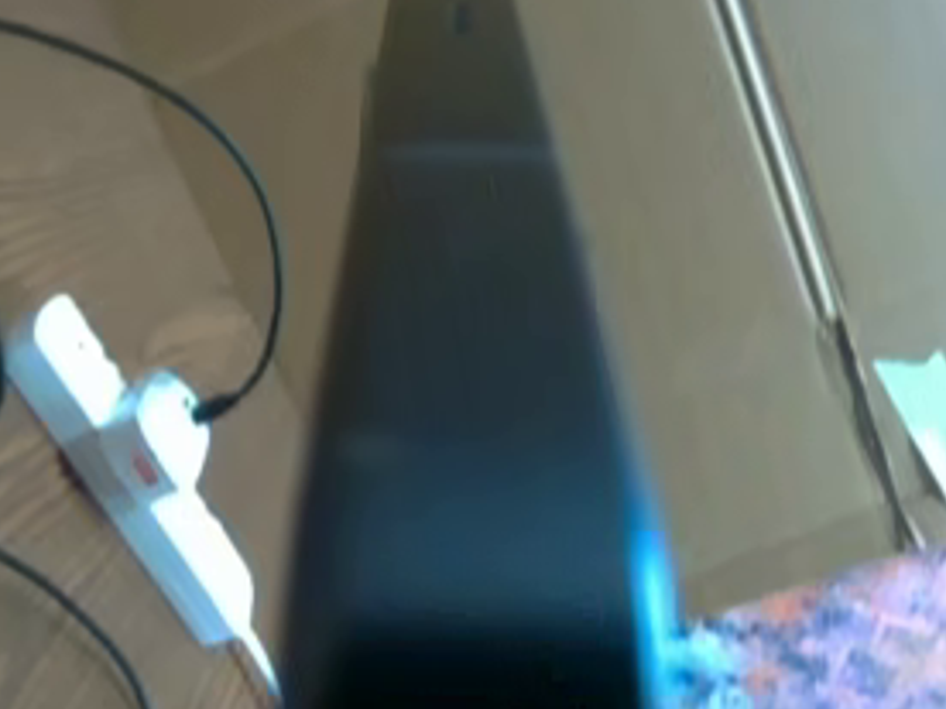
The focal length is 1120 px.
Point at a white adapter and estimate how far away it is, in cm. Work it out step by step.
Pixel: (128, 433)
Endpoints: (110, 519), (204, 451)
Size in pixels = √((204 − 110)² + (519 − 451)²) = 116 px
Physical size ≈ 6.1 cm
Depth = focal length × physical size / size in pixels = 1120 × 6.1 / 116 = 58.9 cm
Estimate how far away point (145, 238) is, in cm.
76.9
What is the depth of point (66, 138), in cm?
70.3
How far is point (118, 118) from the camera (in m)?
0.805
